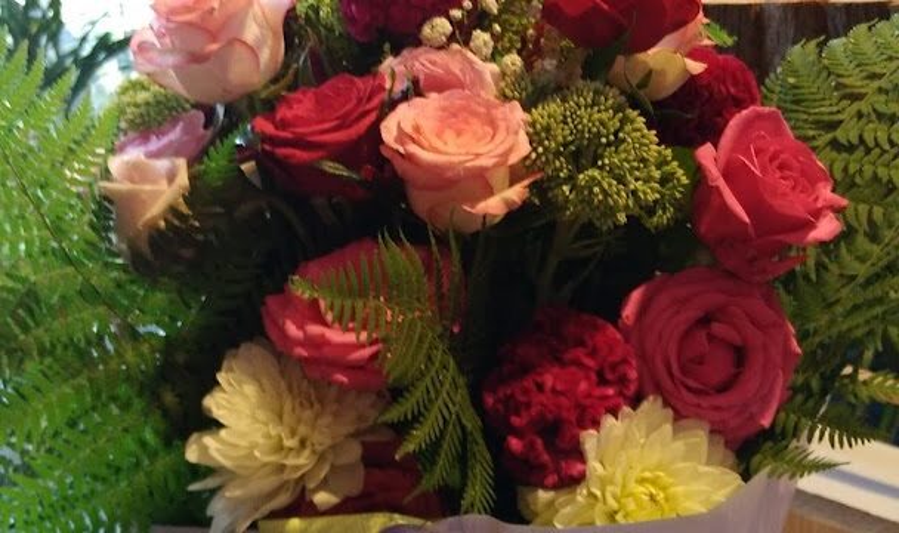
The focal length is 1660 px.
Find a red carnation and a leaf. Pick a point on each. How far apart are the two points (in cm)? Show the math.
Red carnation: at (558, 393), depth ≈ 58.3 cm
Leaf: at (416, 364), depth ≈ 56.8 cm
Gap across the image ≈ 5.1 cm
Depth gap = 58.3 − 56.8 = 1.5 cm
Total distance = √(gap across the image² + depth gap²) = √(5.1² + 1.5²) = 5.3 cm
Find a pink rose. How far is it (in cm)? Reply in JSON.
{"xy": [323, 332], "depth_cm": 57.1}
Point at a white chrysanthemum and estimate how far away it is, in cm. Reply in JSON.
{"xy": [640, 471], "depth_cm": 57.9}
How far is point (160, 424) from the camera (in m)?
0.62
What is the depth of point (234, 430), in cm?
57.6
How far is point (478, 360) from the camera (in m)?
0.61
